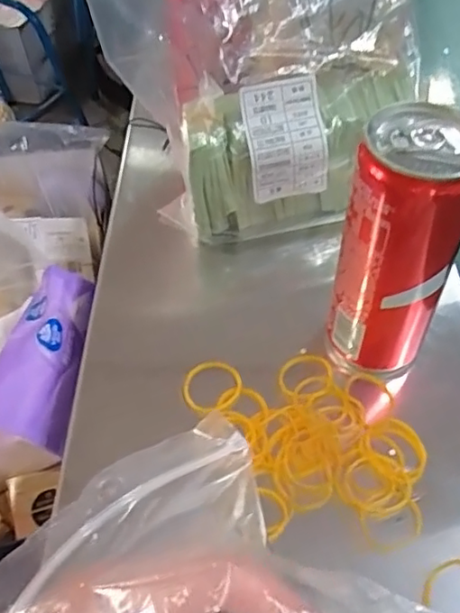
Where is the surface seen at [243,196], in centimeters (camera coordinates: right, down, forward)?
(0.9, -7.3, 38.7)

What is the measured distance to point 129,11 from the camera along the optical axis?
1.126 ft

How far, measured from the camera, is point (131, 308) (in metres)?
0.506

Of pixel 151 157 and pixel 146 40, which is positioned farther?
pixel 151 157

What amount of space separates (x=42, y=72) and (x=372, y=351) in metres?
1.609

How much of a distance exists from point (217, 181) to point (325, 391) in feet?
0.495

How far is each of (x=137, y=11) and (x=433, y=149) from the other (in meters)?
0.206

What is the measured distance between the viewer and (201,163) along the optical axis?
1.203ft

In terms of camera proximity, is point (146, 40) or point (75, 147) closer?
point (146, 40)

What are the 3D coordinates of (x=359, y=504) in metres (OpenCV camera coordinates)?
(0.064, 0.098, 0.298)

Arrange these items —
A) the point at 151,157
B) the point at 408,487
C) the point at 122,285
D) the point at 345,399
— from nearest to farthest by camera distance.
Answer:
1. the point at 408,487
2. the point at 345,399
3. the point at 122,285
4. the point at 151,157

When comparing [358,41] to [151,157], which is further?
[151,157]

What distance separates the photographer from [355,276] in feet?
0.975

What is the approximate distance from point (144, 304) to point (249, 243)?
0.134 metres

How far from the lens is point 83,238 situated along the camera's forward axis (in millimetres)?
527

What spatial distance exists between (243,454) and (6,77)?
65.12 inches

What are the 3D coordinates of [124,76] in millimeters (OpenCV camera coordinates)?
(-63, -136, 343)

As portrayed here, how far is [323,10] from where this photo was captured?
369 mm

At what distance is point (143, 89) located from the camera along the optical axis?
0.350 m

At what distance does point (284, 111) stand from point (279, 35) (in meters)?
0.047

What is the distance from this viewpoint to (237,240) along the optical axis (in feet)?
1.362

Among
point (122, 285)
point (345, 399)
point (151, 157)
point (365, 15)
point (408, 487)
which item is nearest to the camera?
point (408, 487)

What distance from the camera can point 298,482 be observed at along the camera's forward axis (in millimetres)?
305
